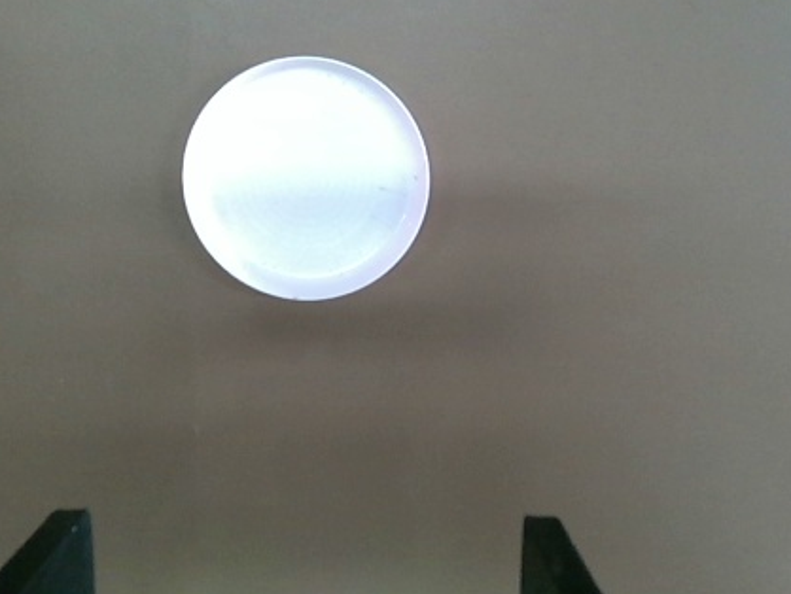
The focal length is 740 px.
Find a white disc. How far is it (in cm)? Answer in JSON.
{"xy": [305, 176], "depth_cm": 56.4}
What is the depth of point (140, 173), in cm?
56.2
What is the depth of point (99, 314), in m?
0.59
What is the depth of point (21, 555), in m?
0.13
